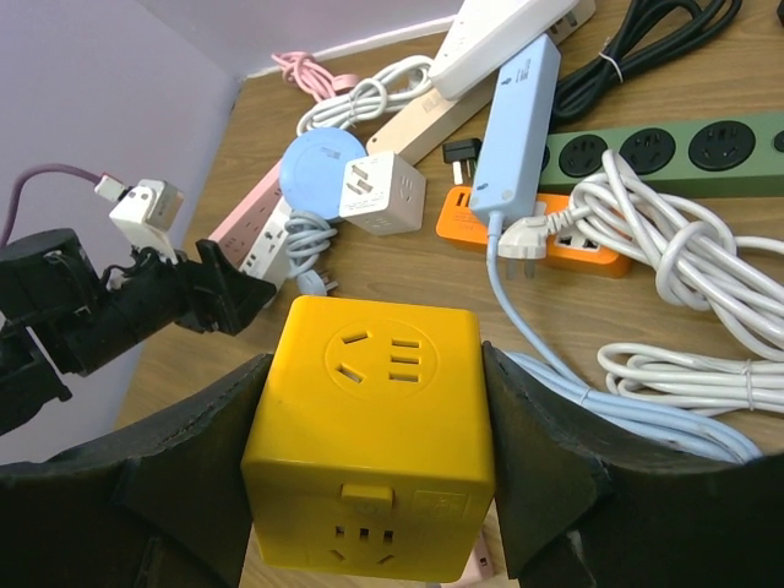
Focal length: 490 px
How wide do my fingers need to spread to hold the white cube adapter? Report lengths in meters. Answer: about 0.081 meters
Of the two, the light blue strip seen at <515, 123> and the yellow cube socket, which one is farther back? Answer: the light blue strip
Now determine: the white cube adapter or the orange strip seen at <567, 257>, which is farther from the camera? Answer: the white cube adapter
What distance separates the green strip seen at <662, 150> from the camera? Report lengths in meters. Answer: about 0.334 meters
